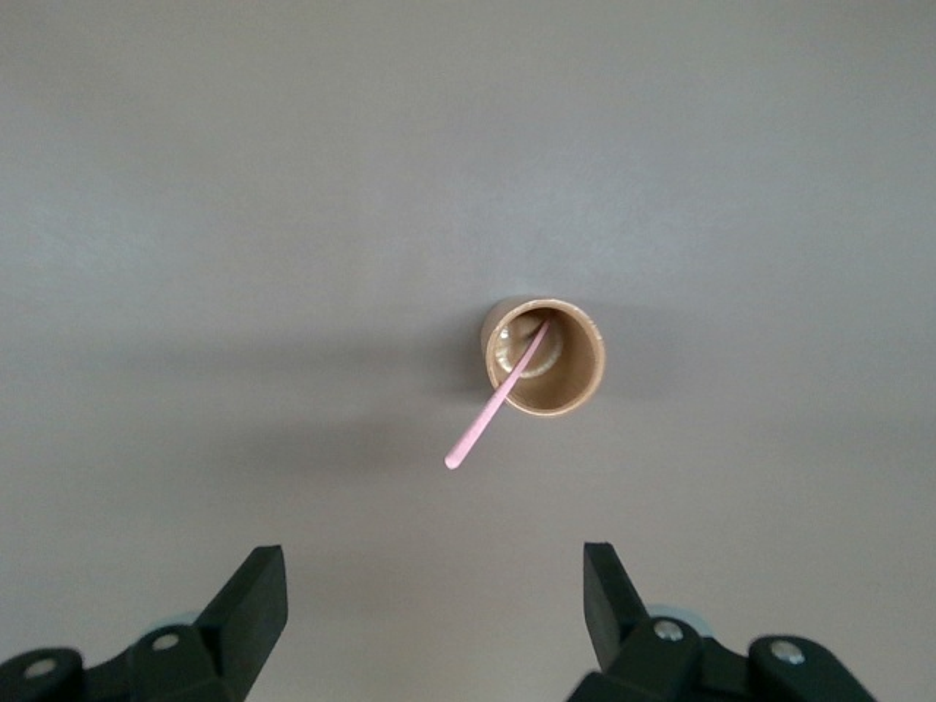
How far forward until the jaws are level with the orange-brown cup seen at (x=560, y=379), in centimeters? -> 28.9 cm
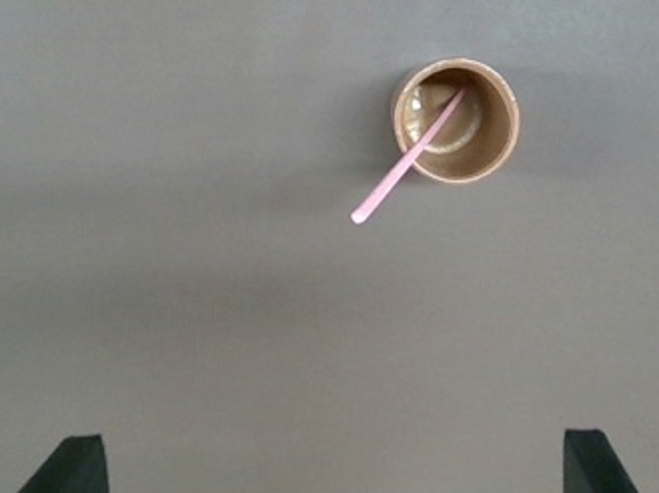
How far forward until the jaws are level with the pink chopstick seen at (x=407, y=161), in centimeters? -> 33.0 cm
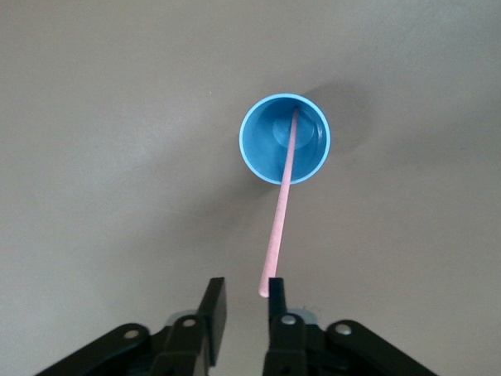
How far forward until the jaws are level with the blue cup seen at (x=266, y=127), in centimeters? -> 21.5 cm
